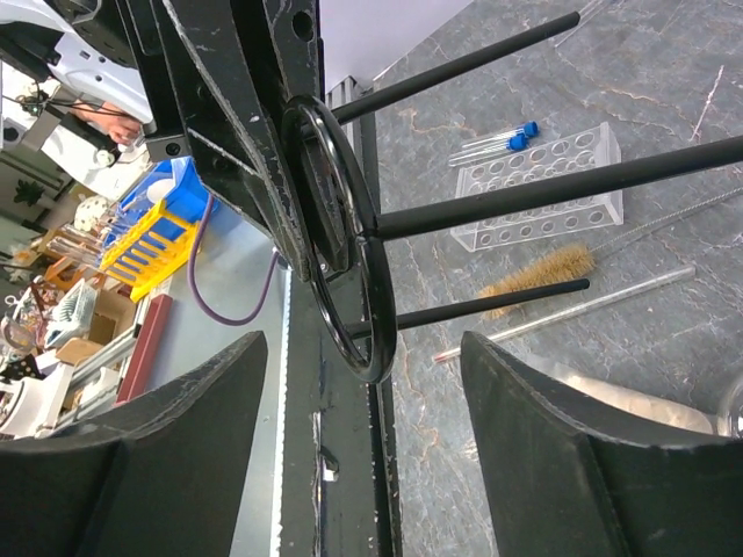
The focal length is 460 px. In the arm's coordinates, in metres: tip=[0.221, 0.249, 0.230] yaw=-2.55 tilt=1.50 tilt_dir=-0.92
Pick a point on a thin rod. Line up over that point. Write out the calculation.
Thin rod: at (460, 211)
Spot straight below the gripper: (575, 466)
Offset right in the image ≈ 0.056 m (measured parallel to the ground, though from here the point appears left of the landing spot)
Offset up in the image ≈ -0.004 m
Image right, in the arm's axes = (cos(yaw), sin(yaw)) = (cos(-2.55), sin(-2.55)) = (-0.830, -0.558)
Image up, in the arm's axes = (-sin(yaw), cos(yaw)) = (0.558, -0.830)
Move = offset right × image right + offset up × image up = 0.056 × (-0.830, -0.558) + (-0.004) × (0.558, -0.830) = (-0.049, -0.028) m
New position = tip + move = (0.221, 0.249) + (-0.049, -0.028) = (0.172, 0.221) m
Distance to move = √((-0.049)² + (-0.028)²) = 0.056 m
Lined up before moving (within 0.02 m)? 0.056 ≥ 0.02, so no
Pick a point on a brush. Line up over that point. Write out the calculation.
Brush: at (571, 261)
Spot straight below the gripper: (575, 466)
Offset right in the image ≈ 0.039 m
Offset up in the image ≈ 0.137 m
Image right, in the arm's axes = (cos(yaw), sin(yaw)) = (cos(-2.55), sin(-2.55)) = (-0.830, -0.558)
Image up, in the arm's axes = (-sin(yaw), cos(yaw)) = (0.558, -0.830)
Move = offset right × image right + offset up × image up = 0.039 × (-0.830, -0.558) + 0.137 × (0.558, -0.830) = (0.044, -0.135) m
New position = tip + move = (0.221, 0.249) + (0.044, -0.135) = (0.265, 0.114) m
Distance to move = √(0.044² + (-0.135)²) = 0.142 m
Lined up before moving (within 0.02 m)? 0.142 ≥ 0.02, so no
